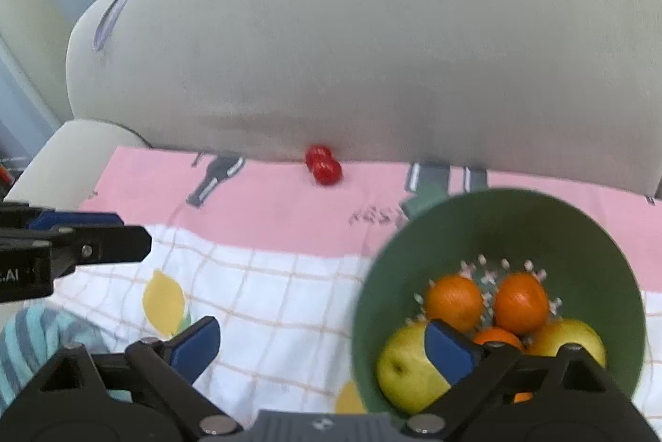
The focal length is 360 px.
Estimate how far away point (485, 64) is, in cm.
27.8
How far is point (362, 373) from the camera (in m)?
0.21
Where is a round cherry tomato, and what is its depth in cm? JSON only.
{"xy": [327, 170], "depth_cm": 37.6}
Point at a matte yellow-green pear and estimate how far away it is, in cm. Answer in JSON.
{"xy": [411, 384], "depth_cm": 19.2}
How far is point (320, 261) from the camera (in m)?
0.32
